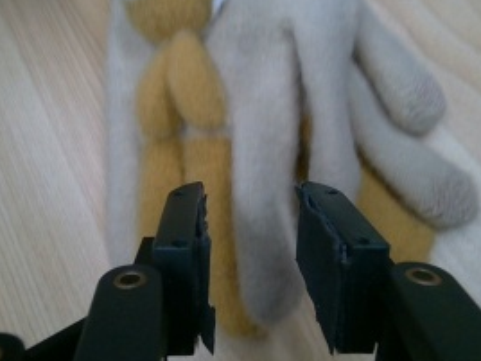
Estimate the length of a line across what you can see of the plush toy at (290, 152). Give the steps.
Actual span ≈ 11.9 cm
Endpoints: (110, 152), (431, 152)
Apparent span = 431 - 110 = 321 px
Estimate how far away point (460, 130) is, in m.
0.14
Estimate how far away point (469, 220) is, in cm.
13.5
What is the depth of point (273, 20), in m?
0.13
